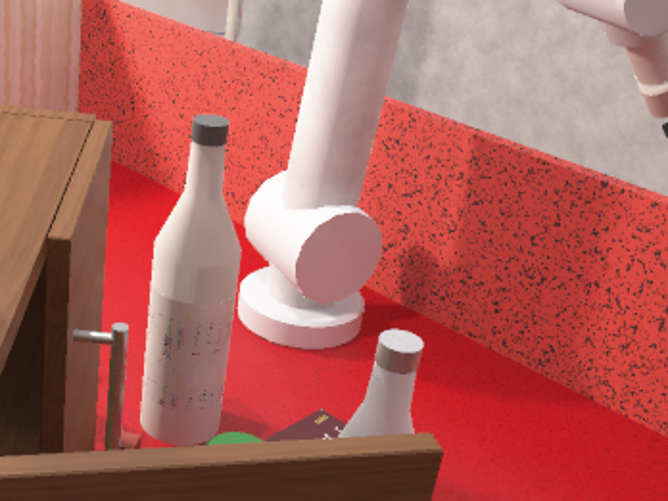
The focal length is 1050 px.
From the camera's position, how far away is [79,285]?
66.8cm

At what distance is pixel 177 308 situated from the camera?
0.887 metres

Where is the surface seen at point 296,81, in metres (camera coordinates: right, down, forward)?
(-0.047, -0.203, 1.285)

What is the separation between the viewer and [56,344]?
24.79 inches

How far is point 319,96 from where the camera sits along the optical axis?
3.479 ft

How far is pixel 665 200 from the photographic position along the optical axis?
1.049 m

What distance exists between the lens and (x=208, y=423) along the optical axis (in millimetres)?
952

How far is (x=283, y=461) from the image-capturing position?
1.458 ft

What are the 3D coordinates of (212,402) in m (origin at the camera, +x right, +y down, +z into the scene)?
(-0.111, 0.138, 0.943)

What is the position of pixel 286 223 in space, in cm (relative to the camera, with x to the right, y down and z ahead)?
(-5.0, -2.8, 110.5)

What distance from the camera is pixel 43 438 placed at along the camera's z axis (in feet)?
2.165

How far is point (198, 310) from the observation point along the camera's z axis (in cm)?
88.8
